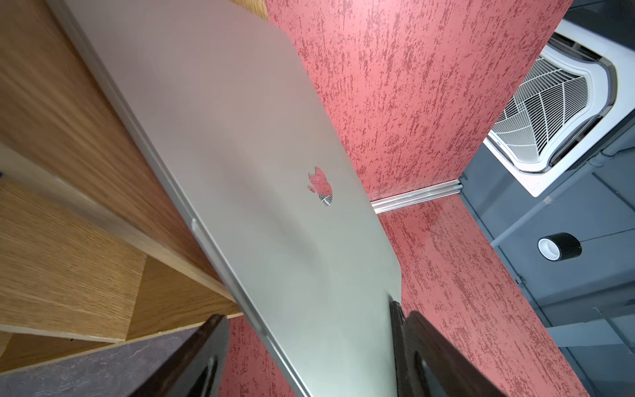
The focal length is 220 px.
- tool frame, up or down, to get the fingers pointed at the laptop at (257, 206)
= up
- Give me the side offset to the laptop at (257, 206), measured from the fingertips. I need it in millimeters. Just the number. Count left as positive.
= +30
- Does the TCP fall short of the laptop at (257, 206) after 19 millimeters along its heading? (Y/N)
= Y
